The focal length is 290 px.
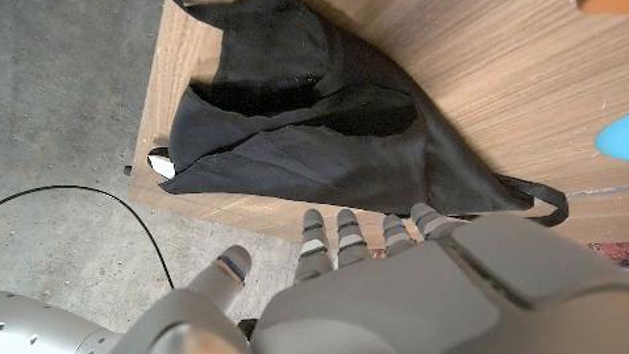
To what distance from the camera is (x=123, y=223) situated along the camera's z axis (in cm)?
85.7

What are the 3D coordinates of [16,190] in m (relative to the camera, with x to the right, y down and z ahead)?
(-0.771, 0.032, 0.746)

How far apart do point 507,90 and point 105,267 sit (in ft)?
3.24

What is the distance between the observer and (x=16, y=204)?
0.74 metres

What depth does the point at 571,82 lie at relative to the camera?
0.20m

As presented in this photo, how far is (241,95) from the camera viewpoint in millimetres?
244

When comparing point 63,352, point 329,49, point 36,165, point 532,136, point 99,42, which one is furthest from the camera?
point 99,42

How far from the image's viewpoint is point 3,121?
760 mm

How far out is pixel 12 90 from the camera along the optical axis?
0.78m

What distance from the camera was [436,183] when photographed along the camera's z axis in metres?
0.35

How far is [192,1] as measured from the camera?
18.9 cm

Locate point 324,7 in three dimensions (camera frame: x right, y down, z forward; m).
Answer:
(0.006, -0.093, 0.179)

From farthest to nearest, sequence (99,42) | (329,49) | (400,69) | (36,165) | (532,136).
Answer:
(99,42) > (36,165) > (532,136) > (400,69) > (329,49)

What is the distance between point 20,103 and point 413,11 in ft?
3.45

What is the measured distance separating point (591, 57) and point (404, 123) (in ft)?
0.38

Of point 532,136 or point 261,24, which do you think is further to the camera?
point 532,136

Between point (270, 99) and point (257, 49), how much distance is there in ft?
0.18

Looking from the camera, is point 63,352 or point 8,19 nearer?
point 63,352

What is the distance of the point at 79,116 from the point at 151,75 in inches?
31.23

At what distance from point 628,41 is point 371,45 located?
0.14 meters

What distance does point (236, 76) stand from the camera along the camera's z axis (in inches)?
8.47

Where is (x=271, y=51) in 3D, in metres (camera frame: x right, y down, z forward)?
(-0.028, -0.075, 0.195)

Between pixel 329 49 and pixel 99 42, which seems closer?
pixel 329 49
